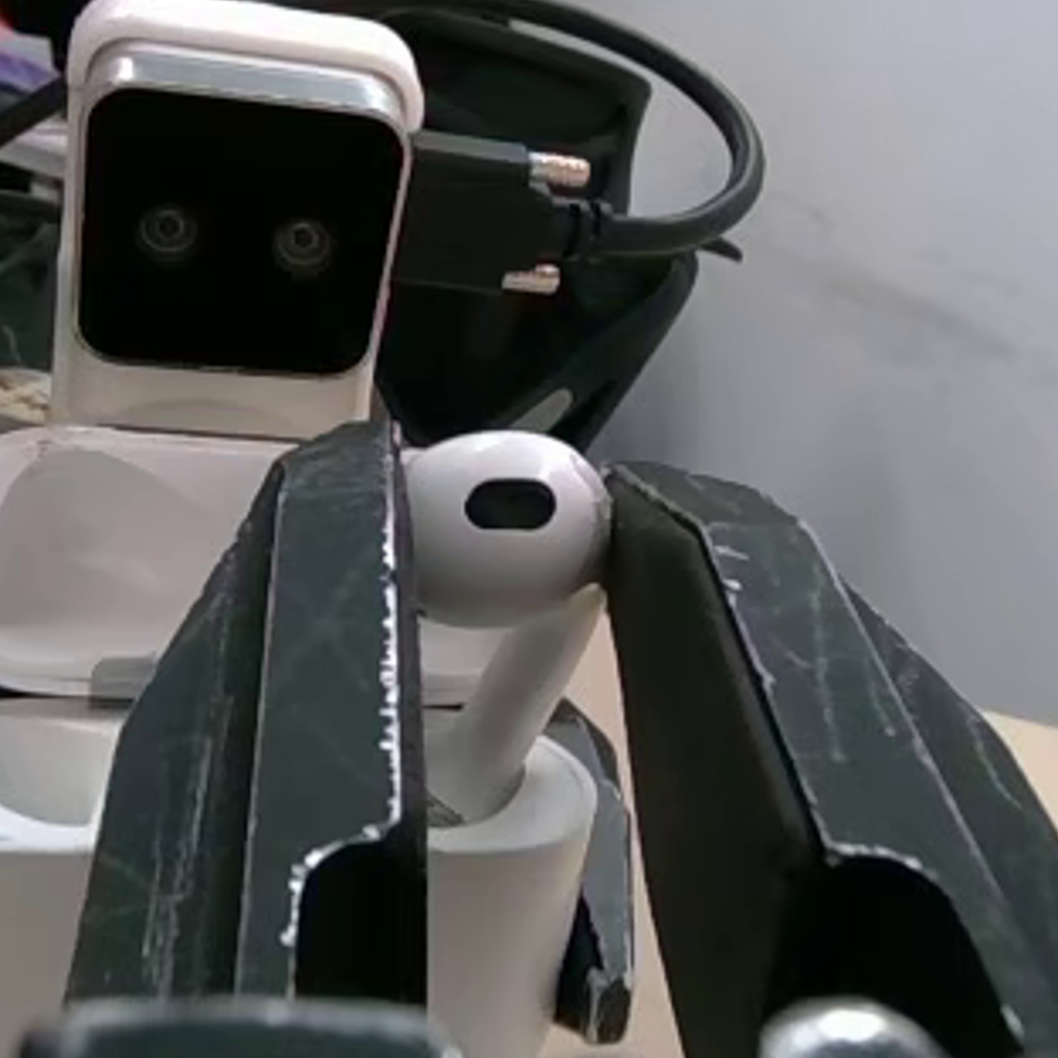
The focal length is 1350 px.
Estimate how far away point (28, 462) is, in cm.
15.2
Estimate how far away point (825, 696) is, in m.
0.066
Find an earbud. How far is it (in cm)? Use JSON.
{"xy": [506, 506], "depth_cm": 9.9}
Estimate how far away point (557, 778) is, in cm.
12.6
